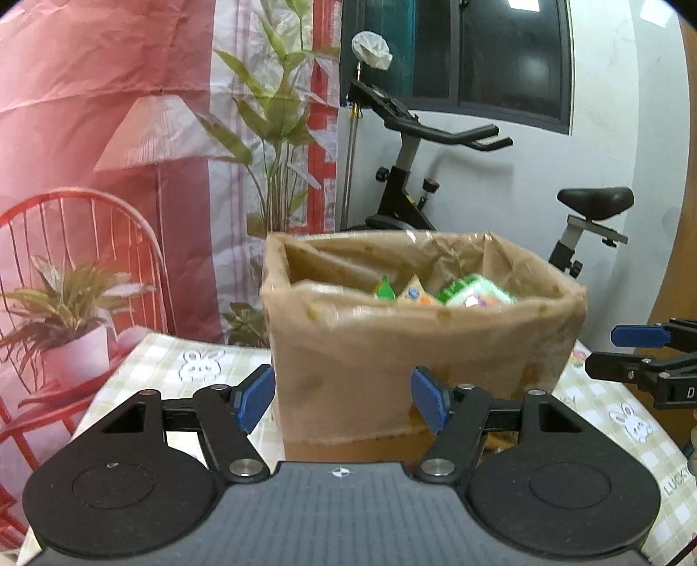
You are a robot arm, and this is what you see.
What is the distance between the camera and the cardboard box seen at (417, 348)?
0.22 m
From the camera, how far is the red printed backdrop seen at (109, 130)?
0.36 m
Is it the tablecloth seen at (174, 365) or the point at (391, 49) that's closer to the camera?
the tablecloth seen at (174, 365)
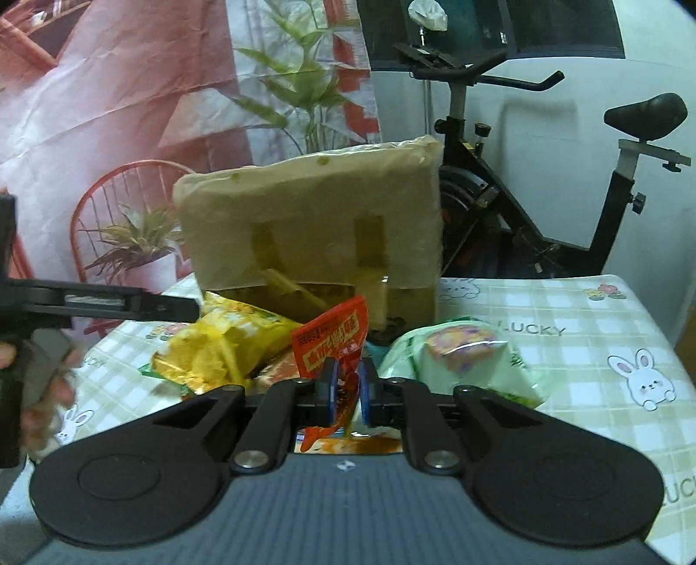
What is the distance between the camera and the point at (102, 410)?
0.33 m
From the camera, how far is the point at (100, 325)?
0.67 m
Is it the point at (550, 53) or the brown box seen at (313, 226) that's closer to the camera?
the brown box seen at (313, 226)
